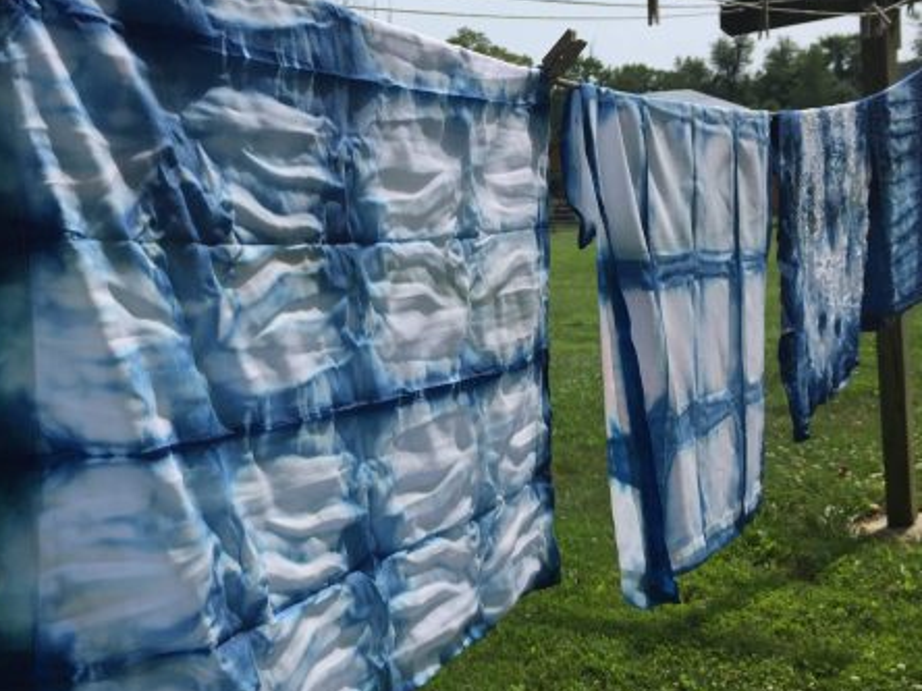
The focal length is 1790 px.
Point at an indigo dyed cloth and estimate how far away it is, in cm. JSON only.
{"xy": [675, 318], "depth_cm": 410.8}
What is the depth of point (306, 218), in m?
3.215
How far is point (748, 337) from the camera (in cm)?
445.1
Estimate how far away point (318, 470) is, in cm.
323.0
